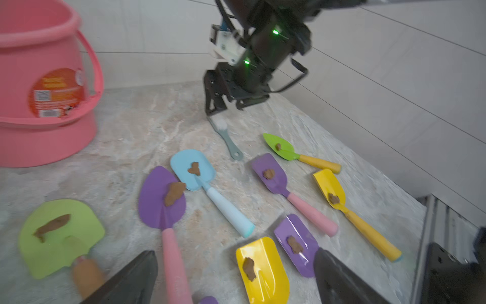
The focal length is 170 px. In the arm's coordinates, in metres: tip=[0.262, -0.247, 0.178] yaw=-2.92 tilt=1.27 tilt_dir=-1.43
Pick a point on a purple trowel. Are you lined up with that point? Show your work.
Purple trowel: pixel (264, 163)
Where the gripper would land if it went straight down: (202, 303)
Error right in the image ≈ 0.102 m
Error up in the image ≈ 0.231 m
Image right, in the arm's axes = (cos(yaw), sin(yaw)) = (cos(-2.92), sin(-2.92)) = (-0.976, -0.220)
Image up, in the arm's axes = (-sin(yaw), cos(yaw)) = (0.220, -0.976)
Move = error right · image right + error up · image up = 0.102 · (-0.976, -0.220) + 0.231 · (0.220, -0.976) = (-0.049, -0.248) m
New position = tip + move = (0.262, -0.247) + (-0.049, -0.248) = (0.213, -0.495) m
Distance to move = √((-0.049)² + (-0.248)²) = 0.253 m
Lined up (within 0.02 m)? 0.253 ≥ 0.02, so no
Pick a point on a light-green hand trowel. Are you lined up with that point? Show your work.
Light-green hand trowel: pixel (281, 146)
Where the gripper would land if it went straight down: (202, 303)
Error right in the image ≈ 0.161 m
Error up in the image ≈ 0.307 m
Image right, in the arm's axes = (cos(yaw), sin(yaw)) = (cos(-2.92), sin(-2.92)) = (-0.976, -0.220)
Image up, in the arm's axes = (-sin(yaw), cos(yaw)) = (0.220, -0.976)
Move = error right · image right + error up · image up = 0.161 · (-0.976, -0.220) + 0.307 · (0.220, -0.976) = (-0.090, -0.335) m
New position = tip + move = (0.262, -0.247) + (-0.090, -0.335) = (0.172, -0.582) m
Distance to move = √((-0.090)² + (-0.335)²) = 0.347 m
Lined up (within 0.02 m)? 0.347 ≥ 0.02, so no
